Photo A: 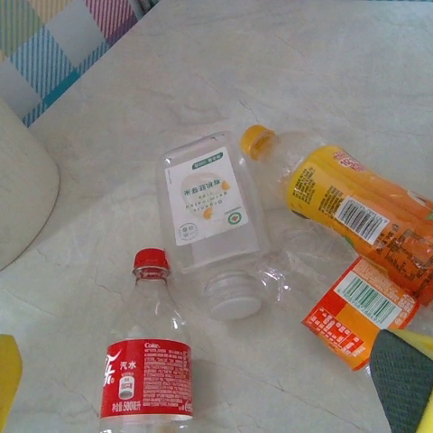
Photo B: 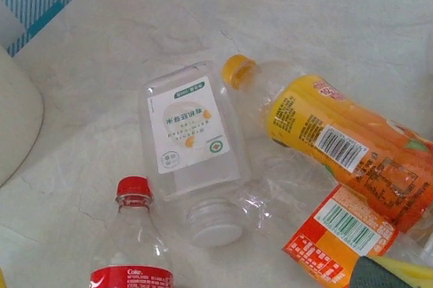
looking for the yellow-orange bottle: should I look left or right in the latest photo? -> Right
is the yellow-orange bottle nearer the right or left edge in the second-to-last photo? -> Right
